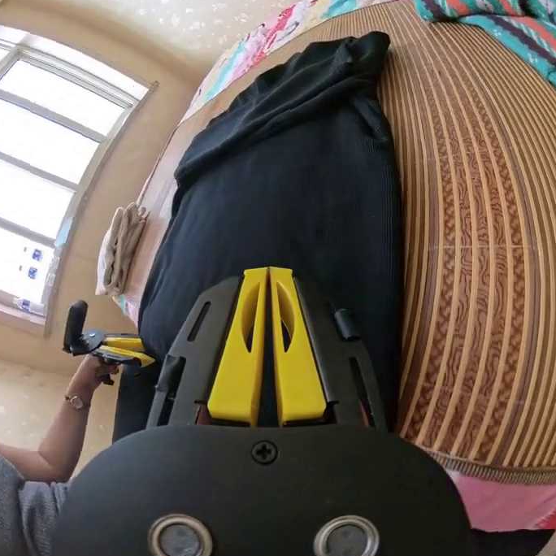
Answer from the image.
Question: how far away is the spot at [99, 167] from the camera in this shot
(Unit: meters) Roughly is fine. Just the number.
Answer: 1.3

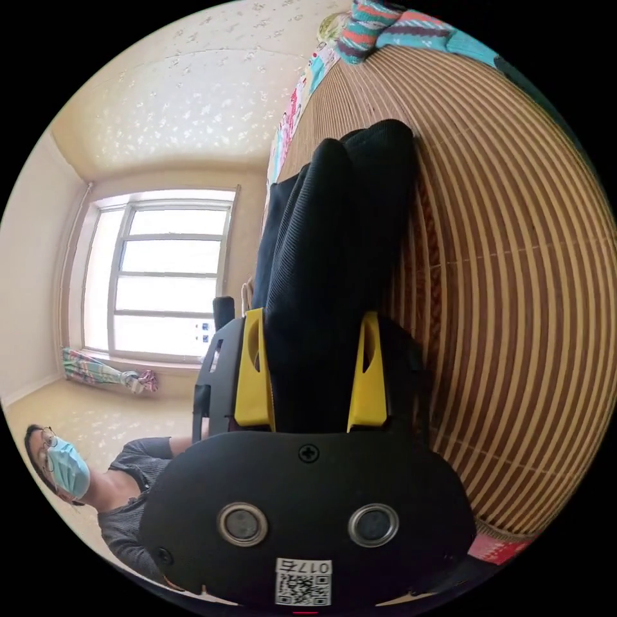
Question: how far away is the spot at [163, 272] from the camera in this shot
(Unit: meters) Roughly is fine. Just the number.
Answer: 1.7

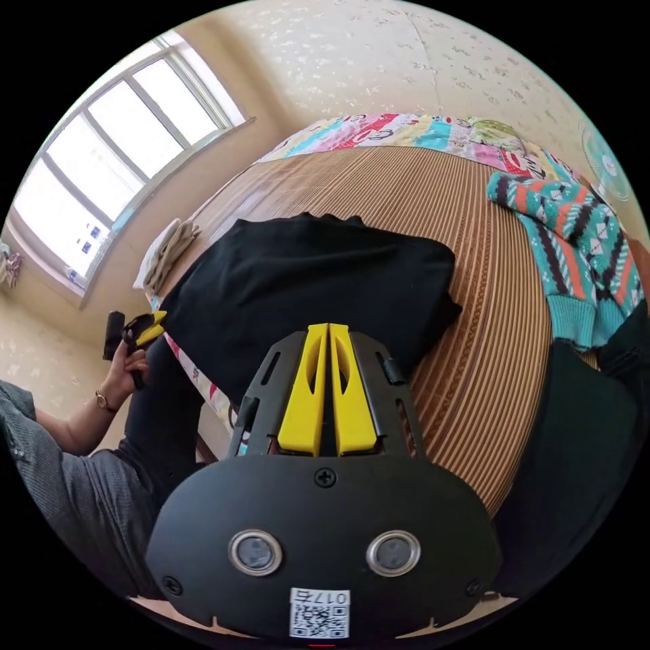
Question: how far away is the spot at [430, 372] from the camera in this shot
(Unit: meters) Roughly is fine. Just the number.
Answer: 0.2

